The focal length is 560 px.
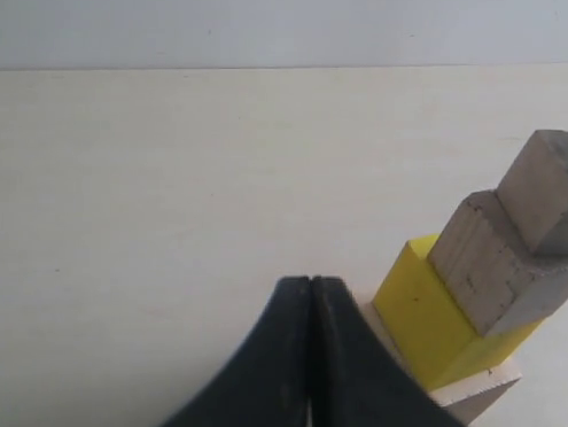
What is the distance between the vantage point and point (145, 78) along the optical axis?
0.573 meters

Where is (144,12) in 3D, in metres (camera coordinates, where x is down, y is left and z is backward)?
(-0.193, 0.134, -0.536)

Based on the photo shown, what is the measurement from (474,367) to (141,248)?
0.827ft

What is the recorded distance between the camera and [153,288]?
0.417 meters

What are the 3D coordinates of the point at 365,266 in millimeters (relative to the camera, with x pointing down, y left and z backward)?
(44, -67, -469)

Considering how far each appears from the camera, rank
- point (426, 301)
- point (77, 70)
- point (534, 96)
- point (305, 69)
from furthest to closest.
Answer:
point (534, 96) > point (305, 69) > point (77, 70) > point (426, 301)

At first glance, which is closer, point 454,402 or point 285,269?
point 454,402

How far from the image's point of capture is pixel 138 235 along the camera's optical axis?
445mm

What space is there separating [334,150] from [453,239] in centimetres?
29.6

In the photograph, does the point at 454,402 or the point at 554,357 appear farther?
the point at 554,357

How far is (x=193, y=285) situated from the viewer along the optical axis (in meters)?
0.425

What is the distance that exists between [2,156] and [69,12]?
0.148 m

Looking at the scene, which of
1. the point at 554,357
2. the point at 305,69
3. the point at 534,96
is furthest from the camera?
the point at 534,96

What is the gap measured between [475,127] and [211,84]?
0.989ft

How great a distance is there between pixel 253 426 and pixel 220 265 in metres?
0.376

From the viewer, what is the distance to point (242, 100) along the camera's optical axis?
584 millimetres

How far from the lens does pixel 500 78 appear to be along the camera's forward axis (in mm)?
722

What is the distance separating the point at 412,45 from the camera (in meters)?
0.670

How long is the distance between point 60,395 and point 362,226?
0.867 ft

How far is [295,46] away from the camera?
24.43 inches

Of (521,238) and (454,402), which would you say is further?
(454,402)

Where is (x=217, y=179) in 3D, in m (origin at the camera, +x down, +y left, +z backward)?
(-0.030, 0.059, -0.501)

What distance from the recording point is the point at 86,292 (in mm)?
405
